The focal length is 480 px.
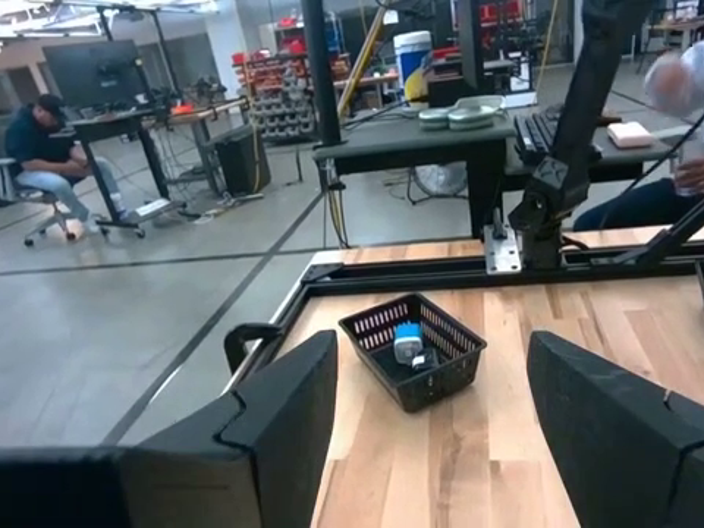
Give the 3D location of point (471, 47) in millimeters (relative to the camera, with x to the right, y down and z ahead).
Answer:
(276, -498, 1072)

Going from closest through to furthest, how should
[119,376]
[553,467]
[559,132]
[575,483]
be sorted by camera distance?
[575,483] < [553,467] < [559,132] < [119,376]

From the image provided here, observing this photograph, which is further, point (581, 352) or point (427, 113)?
point (427, 113)

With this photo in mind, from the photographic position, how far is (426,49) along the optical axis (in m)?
1.400

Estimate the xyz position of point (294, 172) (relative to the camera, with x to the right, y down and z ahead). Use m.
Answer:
(-0.619, -1.000, 5.261)

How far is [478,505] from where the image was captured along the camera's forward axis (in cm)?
40.1

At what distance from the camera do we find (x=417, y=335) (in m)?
0.580

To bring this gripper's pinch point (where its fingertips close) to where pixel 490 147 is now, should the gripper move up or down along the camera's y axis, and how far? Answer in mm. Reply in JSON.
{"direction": "up", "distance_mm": 279}

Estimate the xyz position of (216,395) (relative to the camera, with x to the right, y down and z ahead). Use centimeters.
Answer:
(-57.6, 56.2, 207.9)

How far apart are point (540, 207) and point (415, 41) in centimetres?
96.9

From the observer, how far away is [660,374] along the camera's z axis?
0.479 m

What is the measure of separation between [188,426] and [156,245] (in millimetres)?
4322

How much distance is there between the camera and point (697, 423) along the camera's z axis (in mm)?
60

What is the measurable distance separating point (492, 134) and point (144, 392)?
75.36 inches

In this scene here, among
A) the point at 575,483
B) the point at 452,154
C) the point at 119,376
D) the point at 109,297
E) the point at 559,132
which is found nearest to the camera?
the point at 575,483

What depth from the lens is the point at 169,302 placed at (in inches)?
118.56

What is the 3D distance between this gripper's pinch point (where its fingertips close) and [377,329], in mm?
517

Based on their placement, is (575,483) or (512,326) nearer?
(575,483)

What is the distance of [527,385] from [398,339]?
0.160m

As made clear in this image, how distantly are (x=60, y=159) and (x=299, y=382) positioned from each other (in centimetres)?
459.3

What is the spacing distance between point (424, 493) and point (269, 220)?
381.8cm

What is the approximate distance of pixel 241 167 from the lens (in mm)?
4606

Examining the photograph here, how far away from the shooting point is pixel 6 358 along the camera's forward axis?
276.3 cm

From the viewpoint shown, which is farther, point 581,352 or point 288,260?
point 288,260

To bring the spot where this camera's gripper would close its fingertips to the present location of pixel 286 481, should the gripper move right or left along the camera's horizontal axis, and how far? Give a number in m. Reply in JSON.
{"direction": "left", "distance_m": 0.029}

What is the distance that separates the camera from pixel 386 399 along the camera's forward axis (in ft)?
1.764

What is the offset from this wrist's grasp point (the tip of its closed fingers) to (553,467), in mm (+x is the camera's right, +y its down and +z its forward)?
(165, 165, 307)
